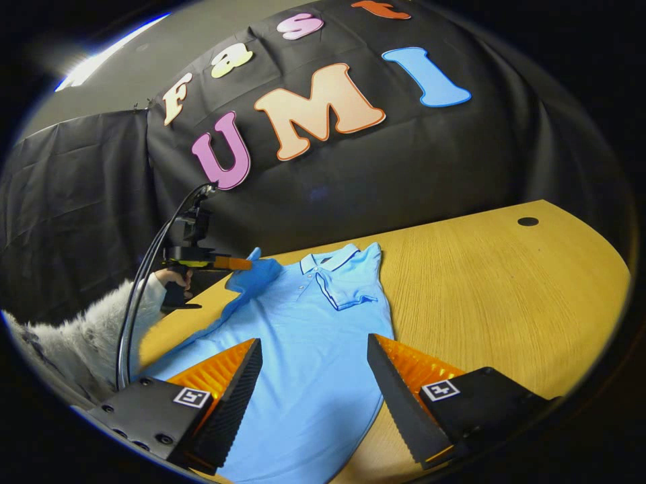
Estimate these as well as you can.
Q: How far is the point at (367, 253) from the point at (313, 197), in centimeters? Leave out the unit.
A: 30.2
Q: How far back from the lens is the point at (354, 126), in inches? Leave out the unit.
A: 20.7
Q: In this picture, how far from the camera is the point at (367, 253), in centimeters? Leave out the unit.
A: 46.2
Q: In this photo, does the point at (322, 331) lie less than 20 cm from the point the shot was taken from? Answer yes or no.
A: no
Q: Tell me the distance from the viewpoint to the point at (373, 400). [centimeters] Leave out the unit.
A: 14.9
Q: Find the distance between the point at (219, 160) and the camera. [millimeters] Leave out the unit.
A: 707
